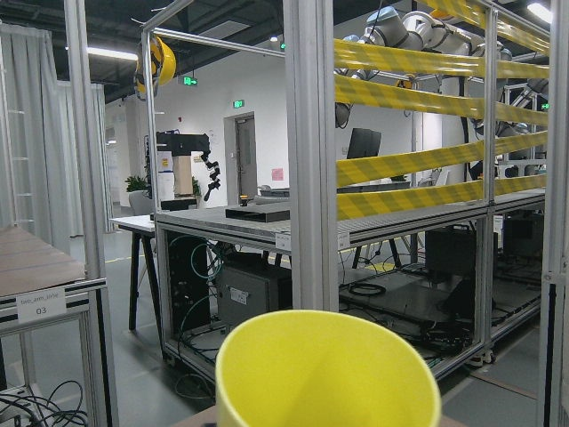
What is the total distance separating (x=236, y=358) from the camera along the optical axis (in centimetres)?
14.6

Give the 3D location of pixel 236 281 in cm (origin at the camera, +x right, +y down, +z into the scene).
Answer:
(-23.7, 33.0, 205.3)

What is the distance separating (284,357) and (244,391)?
0.071ft

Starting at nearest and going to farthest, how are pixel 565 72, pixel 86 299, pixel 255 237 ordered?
pixel 565 72, pixel 86 299, pixel 255 237

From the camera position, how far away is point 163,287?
220.3 cm

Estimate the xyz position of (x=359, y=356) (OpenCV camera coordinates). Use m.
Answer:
(0.029, 0.055, 0.160)

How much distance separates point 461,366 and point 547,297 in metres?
1.51

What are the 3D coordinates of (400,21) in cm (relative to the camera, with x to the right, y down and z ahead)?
(47.3, -78.9, 168.3)

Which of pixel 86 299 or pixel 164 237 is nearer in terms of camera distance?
pixel 86 299

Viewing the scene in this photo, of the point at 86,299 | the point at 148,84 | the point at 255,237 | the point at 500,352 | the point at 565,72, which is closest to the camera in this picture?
the point at 565,72

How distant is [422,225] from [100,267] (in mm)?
1154

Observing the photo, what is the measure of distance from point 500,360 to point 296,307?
7.212 feet

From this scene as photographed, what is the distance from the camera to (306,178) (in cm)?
34.2

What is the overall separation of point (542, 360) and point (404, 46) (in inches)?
54.16

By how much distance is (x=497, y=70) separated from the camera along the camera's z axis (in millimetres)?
2098

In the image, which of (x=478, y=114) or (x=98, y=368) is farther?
(x=478, y=114)

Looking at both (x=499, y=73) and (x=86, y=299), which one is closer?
(x=86, y=299)

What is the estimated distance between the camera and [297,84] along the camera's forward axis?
34.1 cm

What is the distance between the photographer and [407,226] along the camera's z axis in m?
1.50

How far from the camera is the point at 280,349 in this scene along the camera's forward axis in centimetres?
16.4

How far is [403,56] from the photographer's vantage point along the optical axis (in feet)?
5.07

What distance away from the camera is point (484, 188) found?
2.00m

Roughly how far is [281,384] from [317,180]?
0.20m
